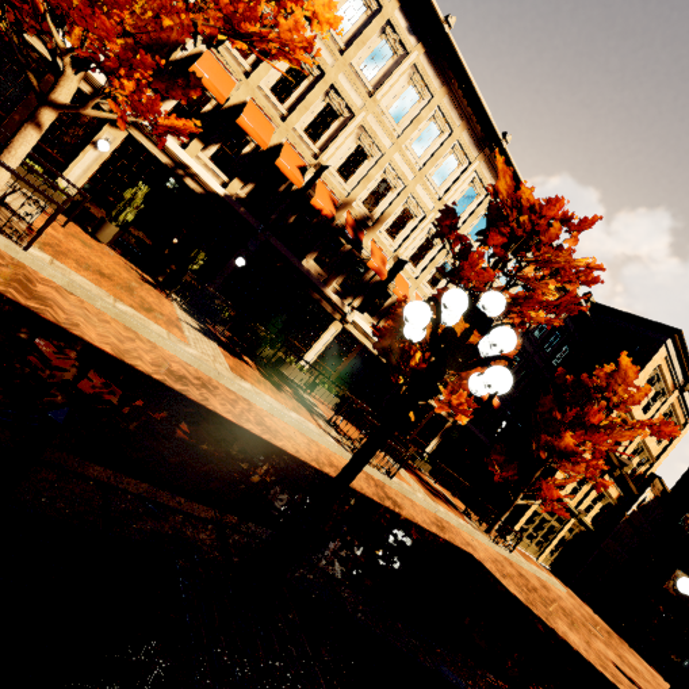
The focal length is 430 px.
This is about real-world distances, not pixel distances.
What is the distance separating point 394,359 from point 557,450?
30.9 ft

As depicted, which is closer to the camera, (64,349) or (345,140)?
(64,349)

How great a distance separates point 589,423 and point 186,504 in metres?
18.1

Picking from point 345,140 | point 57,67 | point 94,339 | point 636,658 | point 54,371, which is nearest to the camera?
point 54,371

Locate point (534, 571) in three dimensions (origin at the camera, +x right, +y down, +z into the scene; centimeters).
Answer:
(961, 1151, 2109)

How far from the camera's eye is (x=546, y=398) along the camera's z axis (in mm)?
19787

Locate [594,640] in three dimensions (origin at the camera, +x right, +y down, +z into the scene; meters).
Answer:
(10.30, 12.17, 16.92)

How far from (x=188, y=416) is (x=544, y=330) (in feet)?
76.0

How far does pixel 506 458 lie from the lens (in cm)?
2032

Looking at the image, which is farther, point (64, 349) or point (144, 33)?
point (144, 33)

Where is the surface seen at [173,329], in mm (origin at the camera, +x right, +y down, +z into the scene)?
(-4091, -338, 10766)

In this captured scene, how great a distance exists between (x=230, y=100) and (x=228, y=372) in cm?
898

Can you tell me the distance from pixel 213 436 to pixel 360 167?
42.7ft

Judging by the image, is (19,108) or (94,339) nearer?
(94,339)

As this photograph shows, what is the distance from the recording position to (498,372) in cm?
353

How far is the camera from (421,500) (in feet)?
49.2

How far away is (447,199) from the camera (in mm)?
18740

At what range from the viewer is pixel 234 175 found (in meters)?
15.0

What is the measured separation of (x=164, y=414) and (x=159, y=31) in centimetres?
630

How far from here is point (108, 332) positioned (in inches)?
309

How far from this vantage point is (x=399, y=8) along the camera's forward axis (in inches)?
599

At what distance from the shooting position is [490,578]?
507 inches

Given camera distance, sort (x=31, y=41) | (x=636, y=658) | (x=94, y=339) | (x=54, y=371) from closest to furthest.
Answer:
(x=54, y=371) → (x=94, y=339) → (x=31, y=41) → (x=636, y=658)
